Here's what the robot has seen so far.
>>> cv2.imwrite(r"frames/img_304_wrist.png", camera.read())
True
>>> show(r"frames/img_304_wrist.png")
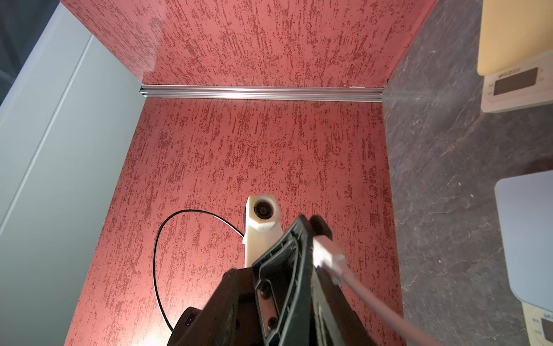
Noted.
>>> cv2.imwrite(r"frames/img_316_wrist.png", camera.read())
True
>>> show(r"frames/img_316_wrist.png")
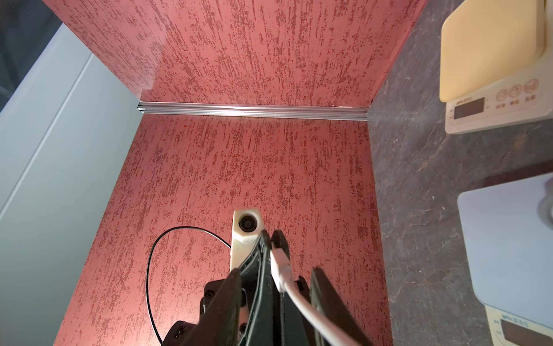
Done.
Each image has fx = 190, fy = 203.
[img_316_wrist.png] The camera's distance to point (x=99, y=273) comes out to 0.613 metres.
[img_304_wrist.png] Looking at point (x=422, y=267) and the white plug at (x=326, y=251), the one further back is point (x=422, y=267).
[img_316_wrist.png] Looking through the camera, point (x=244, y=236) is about 0.212 metres away.
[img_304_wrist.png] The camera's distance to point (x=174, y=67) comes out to 0.689 metres.
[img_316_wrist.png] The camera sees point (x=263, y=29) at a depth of 0.516 metres.
